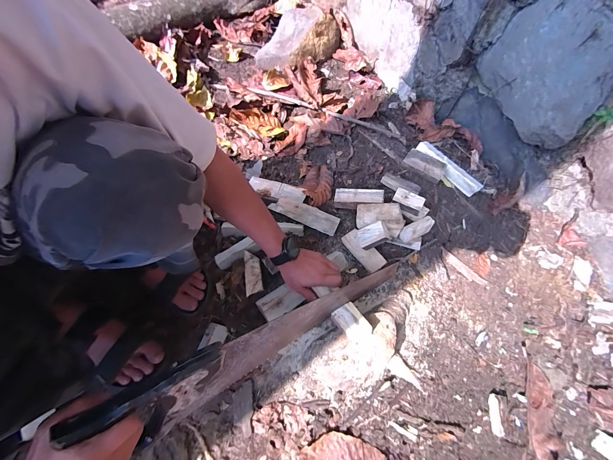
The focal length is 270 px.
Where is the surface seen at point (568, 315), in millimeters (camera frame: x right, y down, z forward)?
(537, 176, 555)

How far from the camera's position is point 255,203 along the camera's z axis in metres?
0.46

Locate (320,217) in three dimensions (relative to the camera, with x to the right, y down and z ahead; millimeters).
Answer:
(32, -30, 635)

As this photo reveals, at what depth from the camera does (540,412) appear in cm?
49.9

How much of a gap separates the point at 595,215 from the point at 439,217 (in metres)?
0.28

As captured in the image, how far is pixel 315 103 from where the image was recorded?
78.8 centimetres

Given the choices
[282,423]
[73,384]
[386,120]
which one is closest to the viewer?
[73,384]

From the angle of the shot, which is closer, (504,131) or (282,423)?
(282,423)

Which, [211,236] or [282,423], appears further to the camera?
[211,236]

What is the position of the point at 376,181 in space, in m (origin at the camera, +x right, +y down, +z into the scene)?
(0.186, -0.129, 0.718)

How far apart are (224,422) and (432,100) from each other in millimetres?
901

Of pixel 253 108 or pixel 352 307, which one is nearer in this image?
pixel 352 307

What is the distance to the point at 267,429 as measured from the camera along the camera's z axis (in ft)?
1.55

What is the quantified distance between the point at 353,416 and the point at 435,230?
437 millimetres

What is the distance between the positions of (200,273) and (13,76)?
45.4cm

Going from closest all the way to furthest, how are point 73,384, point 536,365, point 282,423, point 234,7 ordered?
point 73,384, point 282,423, point 536,365, point 234,7

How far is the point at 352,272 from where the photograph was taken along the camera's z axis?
60.5cm

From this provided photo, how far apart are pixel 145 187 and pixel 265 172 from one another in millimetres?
537

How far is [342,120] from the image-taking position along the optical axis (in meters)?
0.80

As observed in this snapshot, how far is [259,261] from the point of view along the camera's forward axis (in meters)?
0.60

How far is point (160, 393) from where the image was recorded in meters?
0.31

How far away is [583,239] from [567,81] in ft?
1.06

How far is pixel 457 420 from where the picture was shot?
19.14 inches
